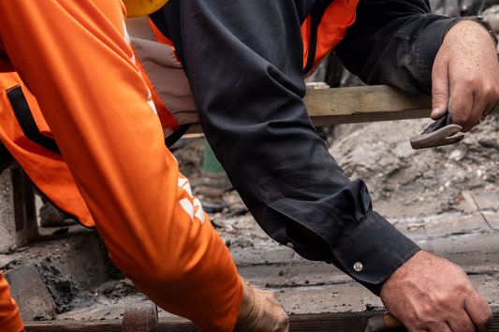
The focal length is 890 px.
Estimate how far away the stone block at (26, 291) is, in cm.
278.9
